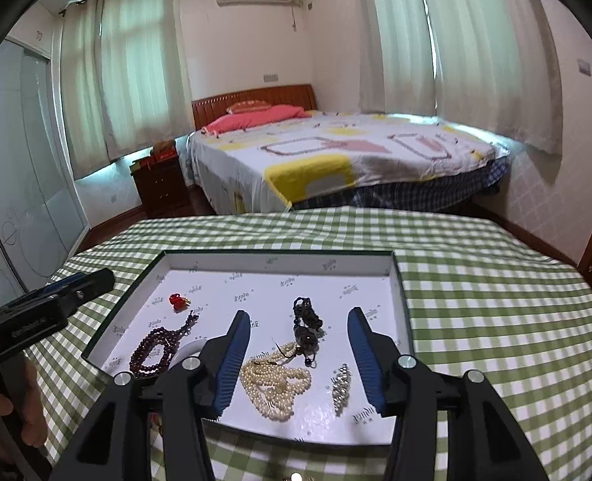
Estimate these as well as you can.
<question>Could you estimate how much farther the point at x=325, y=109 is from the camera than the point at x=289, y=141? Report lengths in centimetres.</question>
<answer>167 cm</answer>
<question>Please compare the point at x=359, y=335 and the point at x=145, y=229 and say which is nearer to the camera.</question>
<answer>the point at x=359, y=335</answer>
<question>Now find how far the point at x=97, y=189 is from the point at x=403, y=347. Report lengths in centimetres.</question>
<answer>277 cm</answer>
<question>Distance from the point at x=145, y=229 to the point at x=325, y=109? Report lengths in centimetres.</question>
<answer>251 cm</answer>
